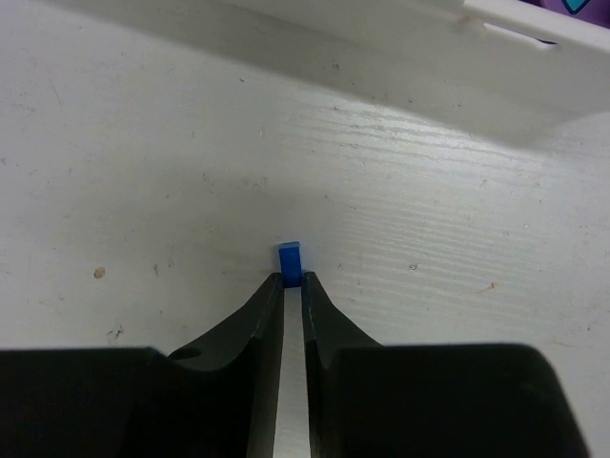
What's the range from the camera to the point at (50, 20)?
14.2 centimeters.
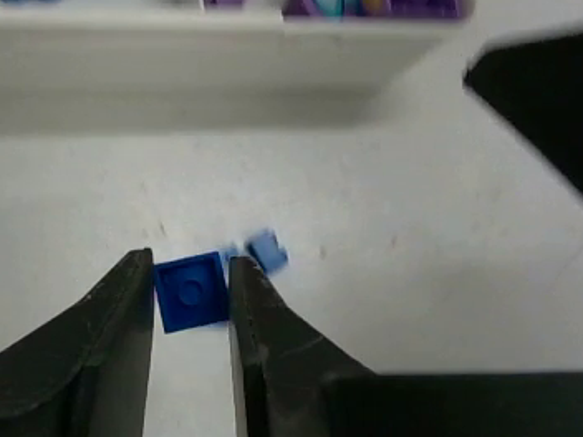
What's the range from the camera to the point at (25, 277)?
23.3 centimeters.
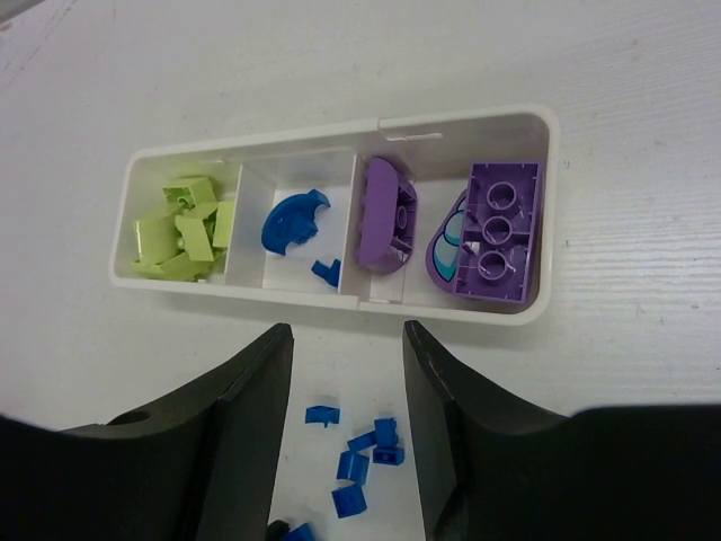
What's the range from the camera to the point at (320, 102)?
32.7 centimeters.
